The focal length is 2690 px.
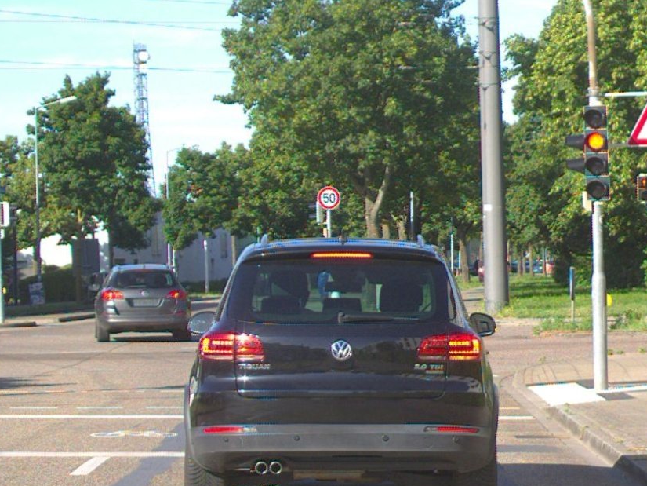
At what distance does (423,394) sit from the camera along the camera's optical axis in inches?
593

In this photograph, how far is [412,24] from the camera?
79781 mm

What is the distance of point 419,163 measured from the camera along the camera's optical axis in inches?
3149

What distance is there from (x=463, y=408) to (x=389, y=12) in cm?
6315

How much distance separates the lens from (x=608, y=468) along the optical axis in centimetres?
2041

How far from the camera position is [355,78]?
7778 centimetres

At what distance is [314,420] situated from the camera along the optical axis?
1482 centimetres

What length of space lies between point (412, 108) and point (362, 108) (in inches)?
95.2

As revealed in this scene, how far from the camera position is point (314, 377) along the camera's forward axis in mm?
15070

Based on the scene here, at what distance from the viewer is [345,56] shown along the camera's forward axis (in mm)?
77439

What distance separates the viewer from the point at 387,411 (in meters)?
15.1

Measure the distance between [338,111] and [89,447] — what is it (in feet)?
185

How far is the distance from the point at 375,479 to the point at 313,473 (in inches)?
14.2

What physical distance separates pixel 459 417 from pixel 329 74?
64.3 metres

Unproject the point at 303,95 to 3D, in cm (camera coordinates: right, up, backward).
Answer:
(-60, 429, -7903)

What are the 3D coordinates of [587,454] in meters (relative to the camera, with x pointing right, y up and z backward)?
(2.15, -1.72, -21.90)

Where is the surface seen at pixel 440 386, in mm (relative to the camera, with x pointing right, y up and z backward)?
(661, -803, -15161)

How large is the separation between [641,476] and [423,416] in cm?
477
